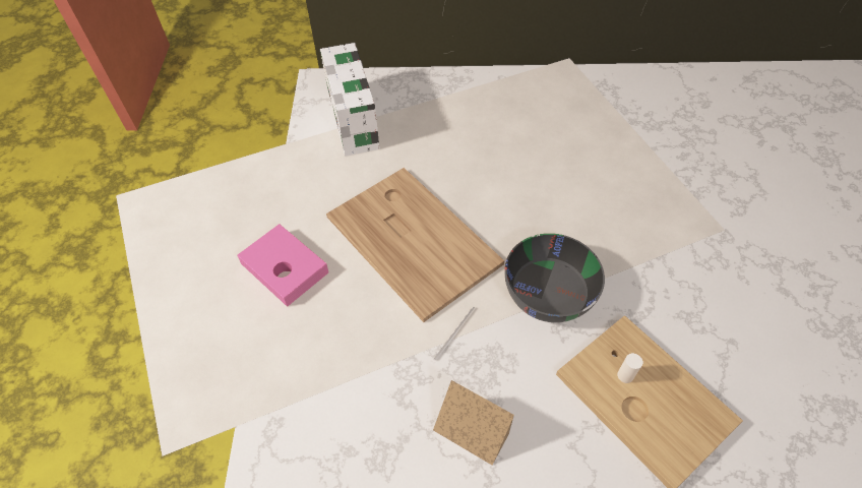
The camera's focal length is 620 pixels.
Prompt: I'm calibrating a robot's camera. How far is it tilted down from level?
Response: around 54°

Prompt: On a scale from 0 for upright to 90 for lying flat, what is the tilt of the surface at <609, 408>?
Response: around 90°

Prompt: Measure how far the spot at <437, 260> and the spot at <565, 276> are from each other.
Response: around 14.8cm

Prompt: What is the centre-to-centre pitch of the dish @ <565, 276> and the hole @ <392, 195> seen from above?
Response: around 22.8cm

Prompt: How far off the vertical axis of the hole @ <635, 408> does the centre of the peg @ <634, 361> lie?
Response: around 3.5cm

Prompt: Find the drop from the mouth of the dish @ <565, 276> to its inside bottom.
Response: around 3.5cm

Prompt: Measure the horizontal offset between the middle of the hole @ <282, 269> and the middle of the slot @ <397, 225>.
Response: around 14.5cm

